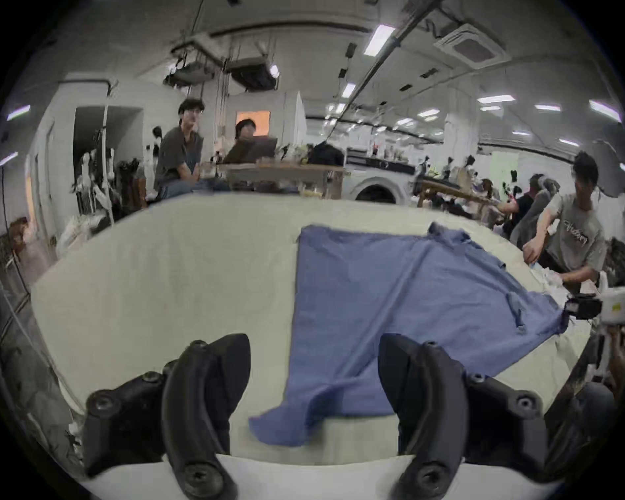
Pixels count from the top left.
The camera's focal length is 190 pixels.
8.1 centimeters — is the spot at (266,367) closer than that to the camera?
No.
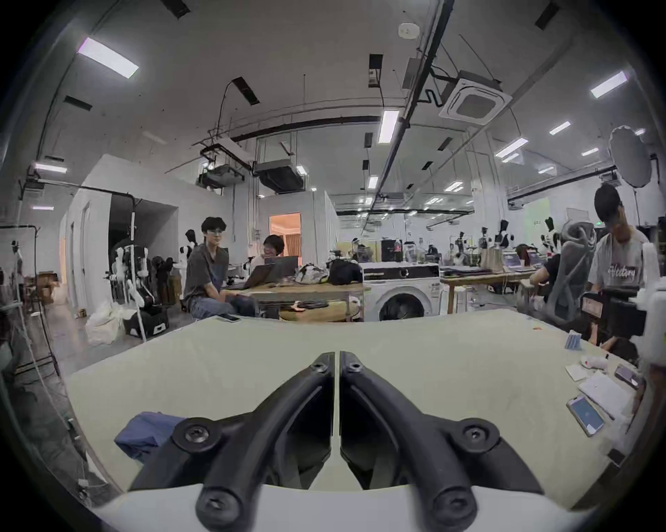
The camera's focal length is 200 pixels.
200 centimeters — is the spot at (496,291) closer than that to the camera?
No.
